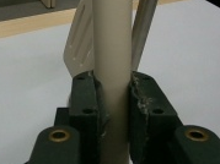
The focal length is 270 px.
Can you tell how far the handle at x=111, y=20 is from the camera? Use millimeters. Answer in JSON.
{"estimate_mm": 89}
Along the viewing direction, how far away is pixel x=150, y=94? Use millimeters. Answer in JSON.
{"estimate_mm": 90}
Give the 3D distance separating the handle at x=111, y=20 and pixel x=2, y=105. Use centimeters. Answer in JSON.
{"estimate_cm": 30.6}
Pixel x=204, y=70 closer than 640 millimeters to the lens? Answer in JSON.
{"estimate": true}
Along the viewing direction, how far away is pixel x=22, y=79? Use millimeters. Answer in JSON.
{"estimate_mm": 398}
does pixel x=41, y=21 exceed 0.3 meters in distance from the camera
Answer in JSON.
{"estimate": true}
